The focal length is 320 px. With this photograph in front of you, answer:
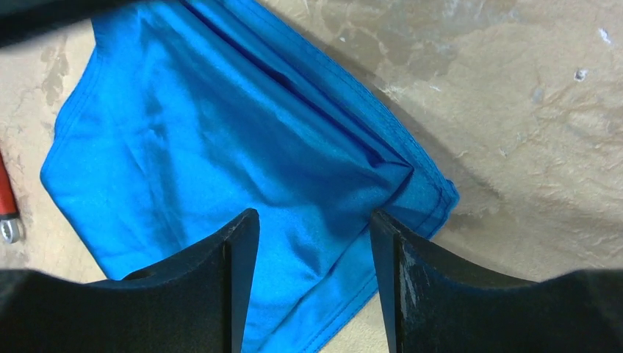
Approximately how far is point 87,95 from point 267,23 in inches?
6.86

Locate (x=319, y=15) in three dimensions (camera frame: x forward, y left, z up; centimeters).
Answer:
(15.5, -0.1, 8.1)

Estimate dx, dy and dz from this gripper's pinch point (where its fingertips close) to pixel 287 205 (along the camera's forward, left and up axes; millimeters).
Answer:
(27, 15, 2)

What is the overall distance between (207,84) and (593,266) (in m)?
0.200

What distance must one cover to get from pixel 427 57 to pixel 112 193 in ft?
0.818

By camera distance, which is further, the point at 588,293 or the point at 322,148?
the point at 322,148

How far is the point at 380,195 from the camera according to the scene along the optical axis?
0.487 feet

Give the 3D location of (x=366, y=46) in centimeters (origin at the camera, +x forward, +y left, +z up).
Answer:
(14.6, -2.2, 6.2)

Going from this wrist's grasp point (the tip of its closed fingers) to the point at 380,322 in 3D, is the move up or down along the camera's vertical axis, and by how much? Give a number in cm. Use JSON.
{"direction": "down", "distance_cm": 5.8}

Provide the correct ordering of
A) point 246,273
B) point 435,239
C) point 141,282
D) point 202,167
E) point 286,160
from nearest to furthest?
1. point 141,282
2. point 246,273
3. point 435,239
4. point 286,160
5. point 202,167

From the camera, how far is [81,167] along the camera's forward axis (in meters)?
0.263

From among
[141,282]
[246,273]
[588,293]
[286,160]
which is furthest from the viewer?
[286,160]

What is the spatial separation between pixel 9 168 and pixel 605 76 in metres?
0.522

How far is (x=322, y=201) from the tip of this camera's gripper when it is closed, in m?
0.017

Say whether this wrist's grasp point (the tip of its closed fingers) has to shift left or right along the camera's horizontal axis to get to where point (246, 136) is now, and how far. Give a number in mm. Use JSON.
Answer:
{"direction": "left", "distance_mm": 38}

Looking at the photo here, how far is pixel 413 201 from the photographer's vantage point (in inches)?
5.66

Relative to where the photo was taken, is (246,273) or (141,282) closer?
(141,282)

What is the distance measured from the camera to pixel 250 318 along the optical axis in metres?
0.202

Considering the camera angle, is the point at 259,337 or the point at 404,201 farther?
the point at 259,337

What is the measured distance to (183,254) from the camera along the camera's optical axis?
0.092 m

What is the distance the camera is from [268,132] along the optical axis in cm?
16.9

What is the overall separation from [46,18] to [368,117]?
12.1cm

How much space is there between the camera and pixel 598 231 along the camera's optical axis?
0.381 feet

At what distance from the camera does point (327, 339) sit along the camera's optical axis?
181 mm

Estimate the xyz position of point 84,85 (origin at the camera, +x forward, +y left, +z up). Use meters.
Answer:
(0.244, 0.180, 0.074)

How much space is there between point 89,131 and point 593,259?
322 millimetres

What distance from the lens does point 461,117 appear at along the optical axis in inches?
5.20
